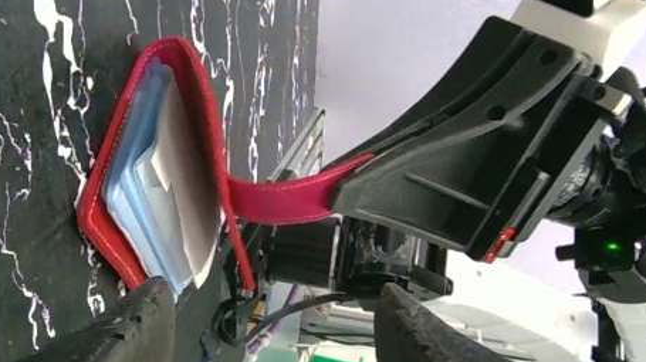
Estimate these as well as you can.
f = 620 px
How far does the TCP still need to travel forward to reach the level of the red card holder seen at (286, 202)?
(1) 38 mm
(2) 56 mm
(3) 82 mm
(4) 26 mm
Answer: 3
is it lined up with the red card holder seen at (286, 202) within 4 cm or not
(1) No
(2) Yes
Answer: 1
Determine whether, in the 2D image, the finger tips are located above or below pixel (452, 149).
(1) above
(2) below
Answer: 2
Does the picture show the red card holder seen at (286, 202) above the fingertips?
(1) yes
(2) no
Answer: 1
